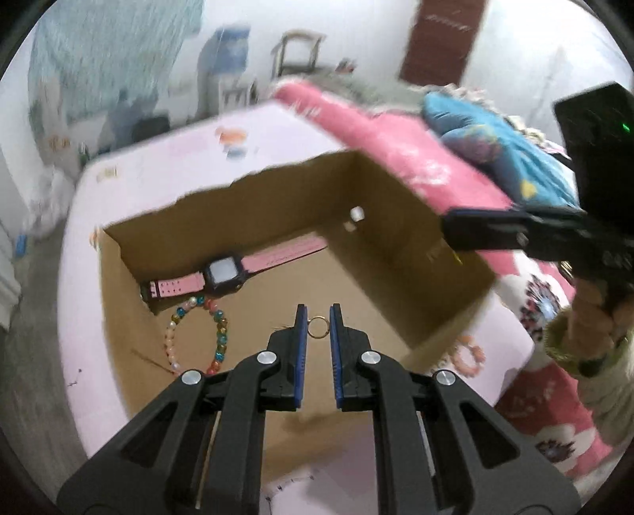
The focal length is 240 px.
In camera coordinates, the blue blanket at (503, 154) has a depth of 45.8 cm.
Measured from the camera, the spot at (407, 320) is 26.5 cm away.
From the camera's viewpoint, the farther of the spot at (355, 84) and the spot at (377, 232) is the spot at (355, 84).
Looking through the camera, the spot at (469, 420) is about 5.0 cm away.
